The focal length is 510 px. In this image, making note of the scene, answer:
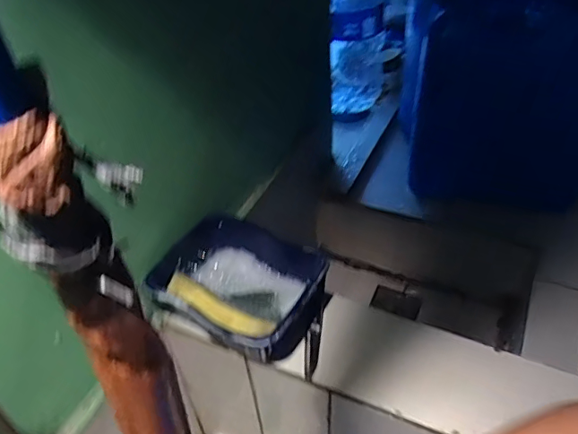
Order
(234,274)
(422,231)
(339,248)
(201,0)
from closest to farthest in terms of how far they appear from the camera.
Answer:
(234,274) < (201,0) < (422,231) < (339,248)

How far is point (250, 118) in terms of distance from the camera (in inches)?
39.63

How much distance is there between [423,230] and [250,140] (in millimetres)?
415

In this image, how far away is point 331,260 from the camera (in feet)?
4.146

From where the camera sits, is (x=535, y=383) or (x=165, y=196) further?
(x=165, y=196)

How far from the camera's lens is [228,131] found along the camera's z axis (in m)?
1.018

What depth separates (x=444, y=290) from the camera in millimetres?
1190

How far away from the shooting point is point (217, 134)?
102.9 cm

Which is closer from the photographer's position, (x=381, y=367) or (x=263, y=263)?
(x=381, y=367)

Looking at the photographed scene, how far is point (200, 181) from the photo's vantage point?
1.110m

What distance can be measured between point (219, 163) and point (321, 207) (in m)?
0.252

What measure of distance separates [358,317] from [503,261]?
54.3 cm

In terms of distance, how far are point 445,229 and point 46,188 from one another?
98.1cm

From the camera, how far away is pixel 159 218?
1100 millimetres

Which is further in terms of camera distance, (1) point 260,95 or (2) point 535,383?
(1) point 260,95

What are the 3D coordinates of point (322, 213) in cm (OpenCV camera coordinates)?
(7.7, -0.7, 117.3)

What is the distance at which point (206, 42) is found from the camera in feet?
2.972

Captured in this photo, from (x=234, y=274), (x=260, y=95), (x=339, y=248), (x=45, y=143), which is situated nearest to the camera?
(x=45, y=143)

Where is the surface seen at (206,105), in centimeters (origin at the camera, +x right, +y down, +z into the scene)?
(-16.2, -21.9, 99.6)

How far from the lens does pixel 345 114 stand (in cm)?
135.9

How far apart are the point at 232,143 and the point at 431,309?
62.6 cm

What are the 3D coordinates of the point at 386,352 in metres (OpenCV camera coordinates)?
(0.121, 0.168, 0.628)

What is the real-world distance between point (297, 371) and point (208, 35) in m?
0.595
